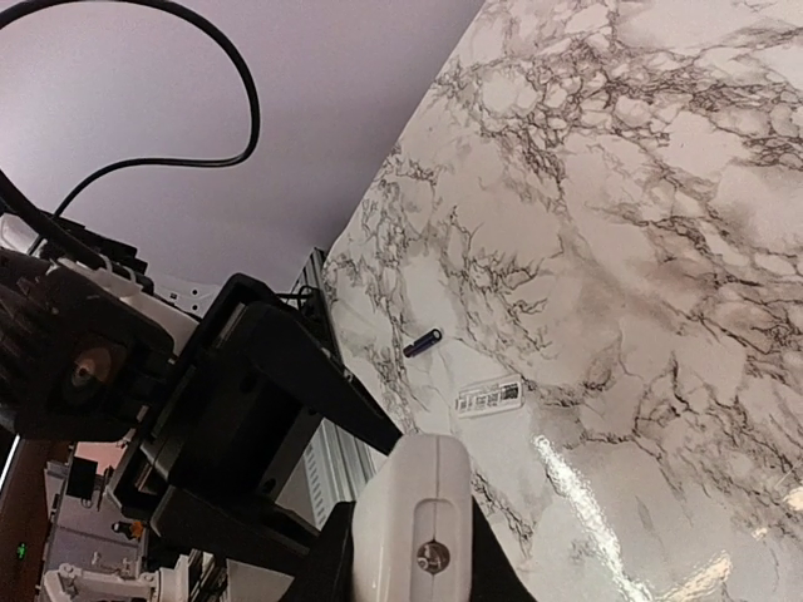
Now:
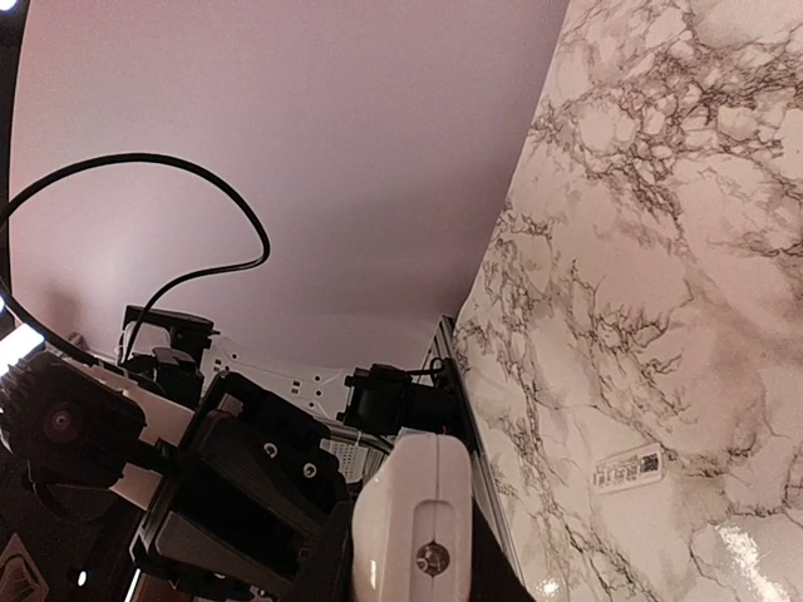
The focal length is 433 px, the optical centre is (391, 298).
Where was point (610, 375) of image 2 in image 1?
[477, 312]
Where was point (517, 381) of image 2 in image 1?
[385, 313]
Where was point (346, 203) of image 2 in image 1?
[239, 124]
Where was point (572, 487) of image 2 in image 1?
[434, 412]
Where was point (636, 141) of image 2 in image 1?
[535, 110]
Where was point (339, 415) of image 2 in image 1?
hidden
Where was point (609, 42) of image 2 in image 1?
[531, 19]
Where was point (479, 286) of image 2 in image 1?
[356, 222]
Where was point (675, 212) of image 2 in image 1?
[559, 176]
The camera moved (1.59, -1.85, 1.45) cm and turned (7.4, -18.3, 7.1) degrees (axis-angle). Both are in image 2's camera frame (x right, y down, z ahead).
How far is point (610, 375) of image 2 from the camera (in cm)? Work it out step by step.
Match in image 1: (477, 312)
Lens distortion: too large to triangulate
Depth by eye ≈ 28.2 cm
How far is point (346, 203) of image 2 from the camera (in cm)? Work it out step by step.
Match in image 1: (239, 124)
Lens distortion: too large to triangulate
Depth by eye ≈ 66.5 cm
